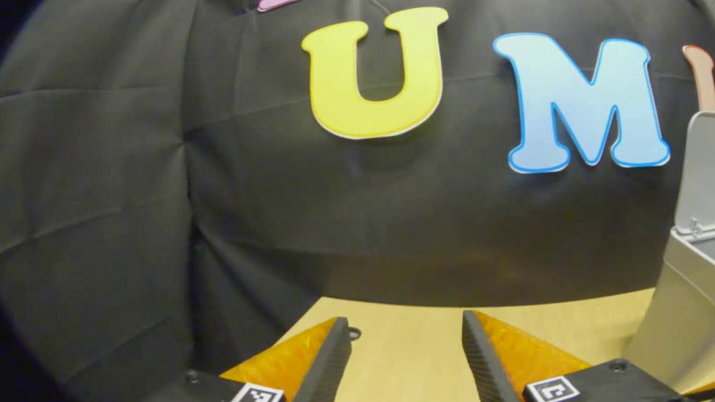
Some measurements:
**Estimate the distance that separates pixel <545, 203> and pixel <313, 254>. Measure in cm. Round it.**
Approximately 56 centimeters

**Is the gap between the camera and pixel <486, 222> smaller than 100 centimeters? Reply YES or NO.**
YES

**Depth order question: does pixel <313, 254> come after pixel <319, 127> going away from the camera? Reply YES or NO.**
YES

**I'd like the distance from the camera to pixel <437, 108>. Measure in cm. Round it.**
Approximately 52 centimeters

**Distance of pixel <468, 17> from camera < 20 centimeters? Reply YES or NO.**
NO

